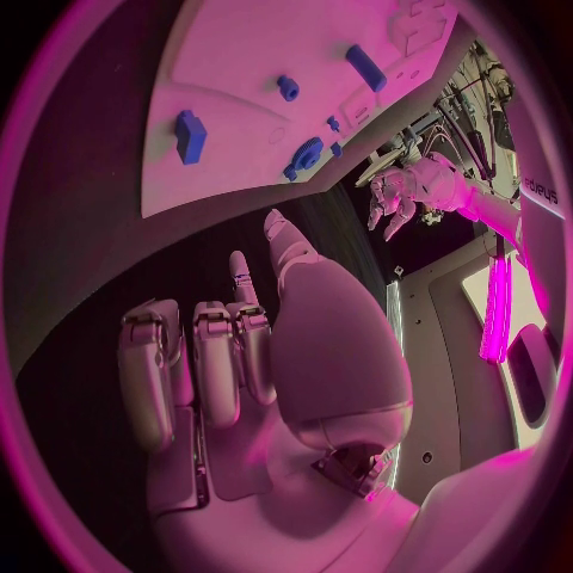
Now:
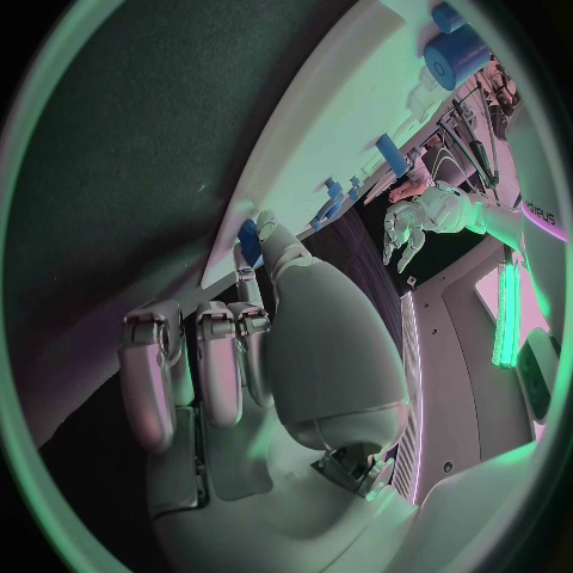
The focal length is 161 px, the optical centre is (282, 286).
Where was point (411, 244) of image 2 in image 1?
[400, 212]
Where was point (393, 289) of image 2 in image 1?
[379, 275]
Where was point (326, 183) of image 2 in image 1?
[279, 85]
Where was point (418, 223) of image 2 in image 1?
[408, 193]
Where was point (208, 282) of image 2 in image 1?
[149, 213]
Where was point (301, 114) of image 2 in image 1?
out of view
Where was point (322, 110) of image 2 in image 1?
out of view
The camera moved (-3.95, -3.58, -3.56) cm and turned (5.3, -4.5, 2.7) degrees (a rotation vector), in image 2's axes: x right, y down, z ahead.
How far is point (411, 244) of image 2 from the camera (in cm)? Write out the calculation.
In image 1: (400, 212)
Lens distortion: too large to triangulate
Depth: about 30.6 cm
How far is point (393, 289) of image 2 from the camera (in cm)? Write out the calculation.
In image 1: (379, 275)
Lens distortion: too large to triangulate
Depth: about 209.8 cm
